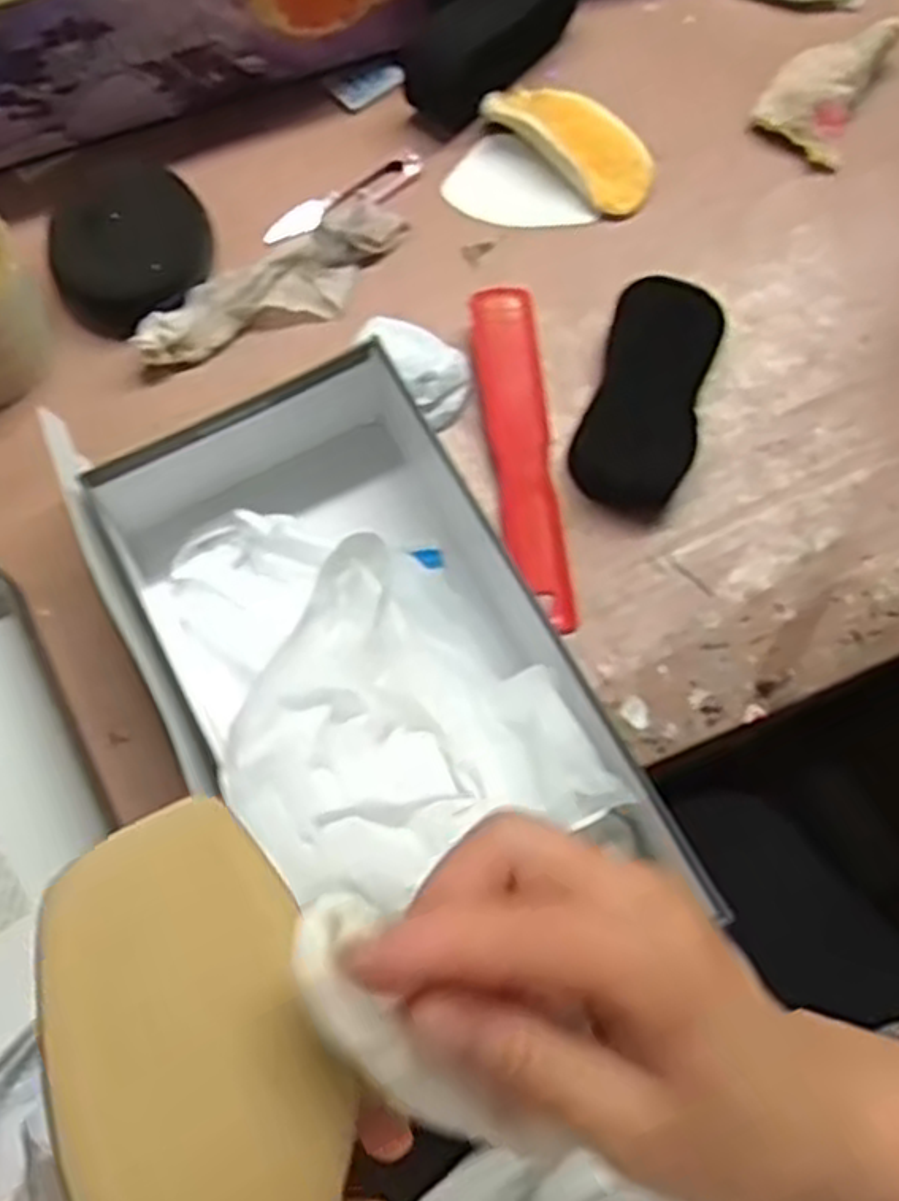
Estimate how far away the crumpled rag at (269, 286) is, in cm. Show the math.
Edge pixels: (143, 366), (404, 220)
Real size ≈ 17.2 cm
Apparent size = sqrt((404 - 143)^2 + (366 - 220)^2) = 299 px
Focal length ≈ 1060 px
Distance = focal length * real size / apparent size = 1060 * 17.2 / 299 = 61.0 cm
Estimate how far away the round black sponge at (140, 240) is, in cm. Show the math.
Edge pixels: (126, 164), (126, 340)
Real size ≈ 9.9 cm
Apparent size = 340 - 164 = 176 px
Distance = focal length * real size / apparent size = 1060 * 9.9 / 176 = 59.6 cm
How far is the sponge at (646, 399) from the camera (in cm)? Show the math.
Edge pixels: (687, 282), (611, 512)
Real size ≈ 13.3 cm
Apparent size = sqrt((687 - 611)^2 + (512 - 282)^2) = 242 px
Distance = focal length * real size / apparent size = 1060 * 13.3 / 242 = 58.3 cm
